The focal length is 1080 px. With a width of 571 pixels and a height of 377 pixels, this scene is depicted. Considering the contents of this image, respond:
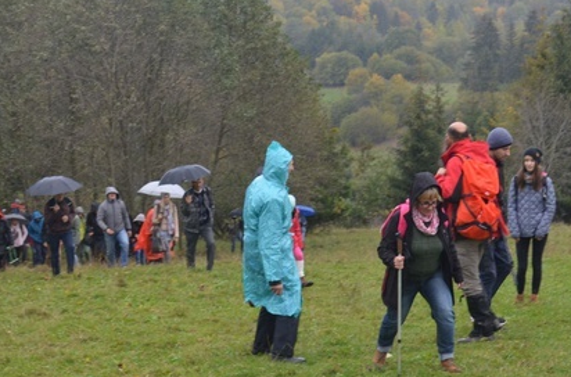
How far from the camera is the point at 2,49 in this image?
46.9 metres

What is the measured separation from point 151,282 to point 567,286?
270 inches

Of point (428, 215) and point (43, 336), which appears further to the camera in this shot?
point (43, 336)

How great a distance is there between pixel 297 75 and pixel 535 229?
35.9 metres

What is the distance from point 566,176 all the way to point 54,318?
4319cm

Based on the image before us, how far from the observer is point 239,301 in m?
15.3

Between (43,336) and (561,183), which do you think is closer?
(43,336)

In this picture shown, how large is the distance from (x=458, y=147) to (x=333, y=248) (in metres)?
30.4

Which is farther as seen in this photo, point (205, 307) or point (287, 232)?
point (205, 307)

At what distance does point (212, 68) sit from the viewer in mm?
43282

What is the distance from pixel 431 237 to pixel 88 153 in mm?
30149

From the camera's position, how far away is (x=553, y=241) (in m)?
30.0

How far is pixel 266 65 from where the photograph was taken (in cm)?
4722

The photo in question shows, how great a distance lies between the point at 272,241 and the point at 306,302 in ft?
15.2

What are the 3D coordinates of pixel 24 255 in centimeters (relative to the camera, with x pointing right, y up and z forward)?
(-720, -185, 3028)

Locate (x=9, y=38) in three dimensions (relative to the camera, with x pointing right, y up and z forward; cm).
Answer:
(-1171, 638, 4631)

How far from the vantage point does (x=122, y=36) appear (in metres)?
37.9

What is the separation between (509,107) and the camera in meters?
70.2

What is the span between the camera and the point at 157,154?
39917mm

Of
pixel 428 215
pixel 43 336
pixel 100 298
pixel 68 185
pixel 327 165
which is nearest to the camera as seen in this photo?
pixel 428 215

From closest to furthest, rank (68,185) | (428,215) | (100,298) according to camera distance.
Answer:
1. (428,215)
2. (100,298)
3. (68,185)

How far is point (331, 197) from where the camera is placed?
165ft

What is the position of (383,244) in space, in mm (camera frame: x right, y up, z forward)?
(880, -505, 9749)
